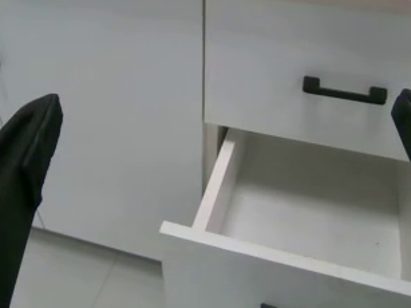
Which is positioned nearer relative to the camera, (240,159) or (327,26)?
(327,26)

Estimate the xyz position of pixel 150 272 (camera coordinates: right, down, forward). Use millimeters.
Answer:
(-127, 274, 1027)

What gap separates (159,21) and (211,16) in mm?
70

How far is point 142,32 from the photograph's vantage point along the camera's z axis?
0.575m

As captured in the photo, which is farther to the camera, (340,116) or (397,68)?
(340,116)

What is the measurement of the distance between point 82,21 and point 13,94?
21.6 centimetres

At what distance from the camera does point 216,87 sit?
0.605 metres

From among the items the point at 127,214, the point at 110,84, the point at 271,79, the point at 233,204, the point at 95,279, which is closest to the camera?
the point at 271,79

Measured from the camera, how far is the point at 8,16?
61.5cm

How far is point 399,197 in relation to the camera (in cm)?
76.3

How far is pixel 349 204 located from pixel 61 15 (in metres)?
0.552

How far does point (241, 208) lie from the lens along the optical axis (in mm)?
756

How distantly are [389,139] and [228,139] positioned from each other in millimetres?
228

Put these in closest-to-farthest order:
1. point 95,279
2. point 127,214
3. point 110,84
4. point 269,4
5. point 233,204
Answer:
point 269,4 < point 110,84 < point 233,204 < point 127,214 < point 95,279

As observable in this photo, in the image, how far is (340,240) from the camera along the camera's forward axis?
718 mm

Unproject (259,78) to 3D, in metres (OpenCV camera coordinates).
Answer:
(0.070, -0.099, 0.577)

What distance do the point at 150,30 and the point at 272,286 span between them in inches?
14.04

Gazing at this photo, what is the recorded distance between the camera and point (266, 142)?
0.847m

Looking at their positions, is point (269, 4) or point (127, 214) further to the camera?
point (127, 214)

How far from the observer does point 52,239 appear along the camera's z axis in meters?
1.081

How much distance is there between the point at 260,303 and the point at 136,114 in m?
0.326

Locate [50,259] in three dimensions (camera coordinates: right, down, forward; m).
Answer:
(-0.368, 0.249, 1.049)

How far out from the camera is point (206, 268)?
1.799 feet
